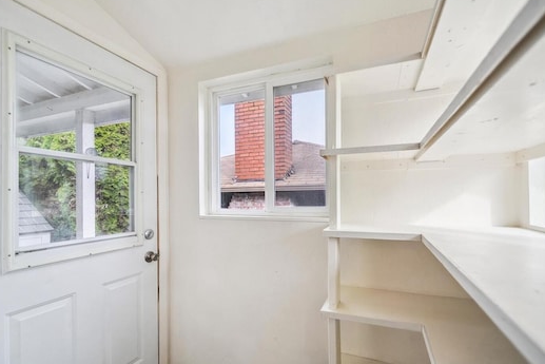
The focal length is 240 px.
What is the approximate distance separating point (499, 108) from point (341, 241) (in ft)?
2.92

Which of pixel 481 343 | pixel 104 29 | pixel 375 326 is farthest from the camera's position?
pixel 104 29

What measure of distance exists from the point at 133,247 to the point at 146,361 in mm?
749

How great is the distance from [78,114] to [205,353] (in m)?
1.62

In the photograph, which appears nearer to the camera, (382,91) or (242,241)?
(382,91)

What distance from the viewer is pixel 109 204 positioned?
4.78ft

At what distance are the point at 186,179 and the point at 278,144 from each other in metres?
0.70

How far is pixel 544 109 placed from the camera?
0.47 m

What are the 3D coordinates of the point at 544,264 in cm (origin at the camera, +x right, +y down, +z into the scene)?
(55, 17, 44)

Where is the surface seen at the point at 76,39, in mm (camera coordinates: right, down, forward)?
(-994, -723, 1346)

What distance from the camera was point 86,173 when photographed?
1.37m

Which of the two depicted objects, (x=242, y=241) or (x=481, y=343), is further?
(x=242, y=241)

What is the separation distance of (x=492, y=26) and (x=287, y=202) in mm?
1157

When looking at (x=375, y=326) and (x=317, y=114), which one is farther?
(x=317, y=114)

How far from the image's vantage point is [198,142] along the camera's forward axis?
5.54 feet

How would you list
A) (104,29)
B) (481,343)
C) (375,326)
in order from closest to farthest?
(481,343) → (375,326) → (104,29)

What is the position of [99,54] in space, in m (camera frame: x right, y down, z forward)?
(-0.95, -0.70, 1.44)

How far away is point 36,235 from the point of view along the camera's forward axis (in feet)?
3.81

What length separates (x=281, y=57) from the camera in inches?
57.1

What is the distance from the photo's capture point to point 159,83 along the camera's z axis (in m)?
1.74

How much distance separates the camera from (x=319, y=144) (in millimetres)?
1433

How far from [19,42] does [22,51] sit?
4 centimetres

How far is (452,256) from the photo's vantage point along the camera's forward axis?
1.70ft
